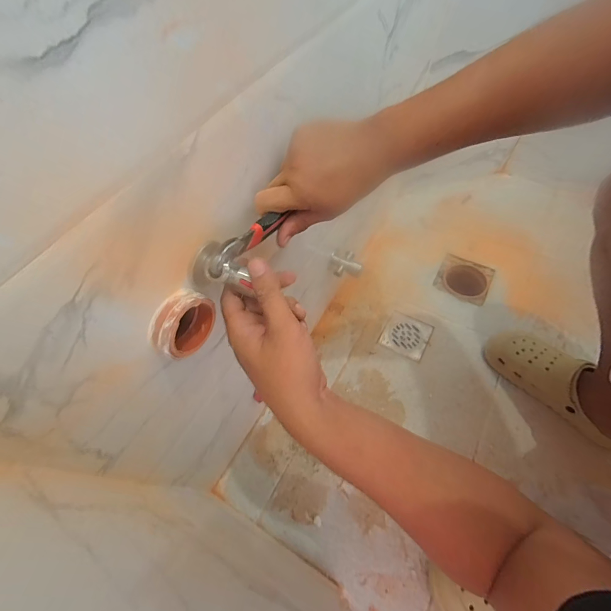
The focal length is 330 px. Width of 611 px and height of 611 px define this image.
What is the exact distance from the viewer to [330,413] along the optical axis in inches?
10.69

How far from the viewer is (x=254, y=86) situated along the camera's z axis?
277 mm

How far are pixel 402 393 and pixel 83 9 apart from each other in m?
0.714

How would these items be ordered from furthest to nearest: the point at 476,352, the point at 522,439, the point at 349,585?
the point at 476,352 → the point at 522,439 → the point at 349,585

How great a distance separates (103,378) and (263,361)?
0.426 feet

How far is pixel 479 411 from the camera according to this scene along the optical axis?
2.208ft

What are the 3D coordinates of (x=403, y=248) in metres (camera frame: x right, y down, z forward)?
(0.284, -0.164, 0.959)

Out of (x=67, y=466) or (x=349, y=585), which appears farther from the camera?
(x=349, y=585)

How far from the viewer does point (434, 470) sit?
0.287 m

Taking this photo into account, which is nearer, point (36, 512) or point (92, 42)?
point (92, 42)

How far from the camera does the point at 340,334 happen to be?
2.596 feet

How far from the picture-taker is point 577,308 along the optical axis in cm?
77.2

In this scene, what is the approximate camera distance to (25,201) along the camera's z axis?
16.8cm

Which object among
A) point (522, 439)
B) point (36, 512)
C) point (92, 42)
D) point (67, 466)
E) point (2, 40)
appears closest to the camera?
point (2, 40)

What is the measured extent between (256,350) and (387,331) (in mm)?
579

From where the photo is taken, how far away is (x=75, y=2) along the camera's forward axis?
15.2 cm

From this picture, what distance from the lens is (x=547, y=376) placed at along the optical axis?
640 millimetres

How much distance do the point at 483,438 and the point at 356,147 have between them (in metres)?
0.608

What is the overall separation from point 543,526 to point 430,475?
10.5 cm

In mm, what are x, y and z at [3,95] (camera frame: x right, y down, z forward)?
(-132, -92, 144)

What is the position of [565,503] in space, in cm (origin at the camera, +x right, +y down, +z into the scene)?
(46.1, 35.1, 58.6)

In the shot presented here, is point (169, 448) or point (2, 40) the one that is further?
point (169, 448)

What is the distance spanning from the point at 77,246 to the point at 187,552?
260 mm
